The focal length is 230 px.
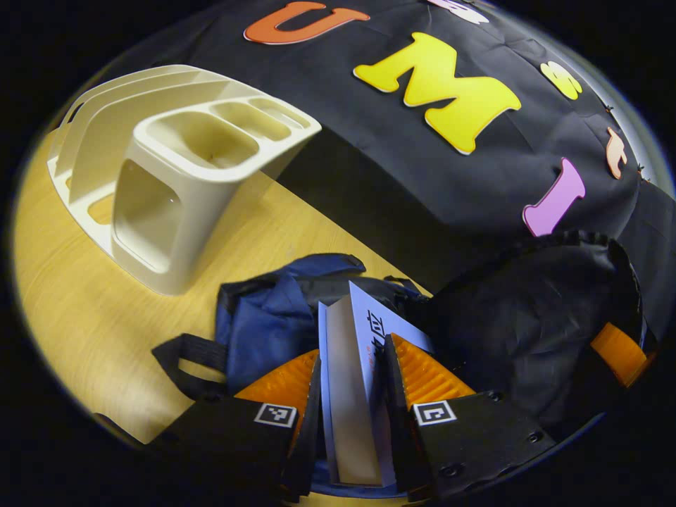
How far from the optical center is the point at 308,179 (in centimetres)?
45.9

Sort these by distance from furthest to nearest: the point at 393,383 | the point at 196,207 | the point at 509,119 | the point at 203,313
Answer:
the point at 509,119 → the point at 203,313 → the point at 196,207 → the point at 393,383

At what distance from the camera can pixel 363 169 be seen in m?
0.43

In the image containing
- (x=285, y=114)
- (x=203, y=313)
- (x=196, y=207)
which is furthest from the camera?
(x=285, y=114)

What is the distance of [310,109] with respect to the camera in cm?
37.7

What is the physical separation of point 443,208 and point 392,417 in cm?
46.6

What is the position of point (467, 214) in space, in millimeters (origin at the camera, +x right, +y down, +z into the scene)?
(289, -102, 431)

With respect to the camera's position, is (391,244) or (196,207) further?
(391,244)

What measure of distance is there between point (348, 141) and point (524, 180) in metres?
0.42

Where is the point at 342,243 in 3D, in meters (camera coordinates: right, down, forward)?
(0.010, -0.023, 0.476)

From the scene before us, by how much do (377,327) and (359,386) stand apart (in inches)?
2.33

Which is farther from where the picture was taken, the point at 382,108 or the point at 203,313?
the point at 382,108

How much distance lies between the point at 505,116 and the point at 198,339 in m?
0.71

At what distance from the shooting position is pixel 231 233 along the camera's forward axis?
26.9 cm

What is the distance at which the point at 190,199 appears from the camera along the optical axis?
4.31 inches

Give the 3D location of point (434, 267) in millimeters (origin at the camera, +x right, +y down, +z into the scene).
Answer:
(253, 41, 548)

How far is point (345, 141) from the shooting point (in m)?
0.40

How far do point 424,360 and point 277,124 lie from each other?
27.6 centimetres

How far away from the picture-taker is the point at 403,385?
3.22 inches

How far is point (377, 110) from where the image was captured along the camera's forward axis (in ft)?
1.24

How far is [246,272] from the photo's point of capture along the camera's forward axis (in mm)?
259

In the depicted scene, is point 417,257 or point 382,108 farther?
point 417,257
